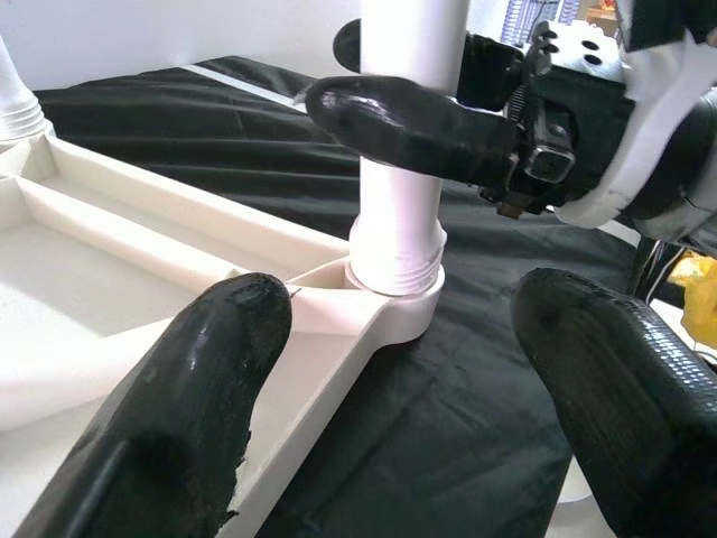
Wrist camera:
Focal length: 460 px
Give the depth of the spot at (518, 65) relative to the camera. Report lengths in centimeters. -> 18.0 centimeters
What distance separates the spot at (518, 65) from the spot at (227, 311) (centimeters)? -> 15.9 centimeters
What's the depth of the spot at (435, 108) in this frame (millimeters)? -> 143 millimeters
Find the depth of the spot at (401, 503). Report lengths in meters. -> 0.188 meters
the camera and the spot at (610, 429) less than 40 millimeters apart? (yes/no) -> No
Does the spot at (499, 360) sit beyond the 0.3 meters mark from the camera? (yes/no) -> No
